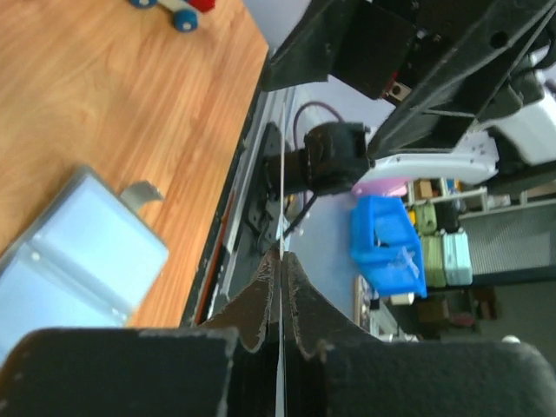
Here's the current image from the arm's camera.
- farthest of point 474,310 and point 427,125: point 474,310
- deeper object, point 104,53 vs point 372,271: point 372,271
- camera depth of point 174,126: 40.2 cm
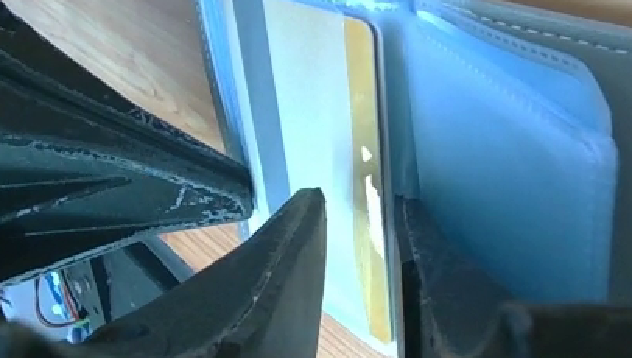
- farthest of point 502,3 and point 441,181: point 441,181
- deeper object, point 523,190 vs point 89,237: point 89,237
- camera depth of point 238,228: 23.3 cm
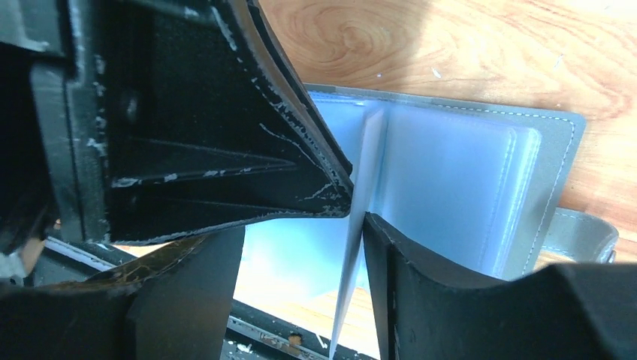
- farthest of point 445,209 and point 428,289: point 445,209
- camera depth of point 511,172: 13.3 cm
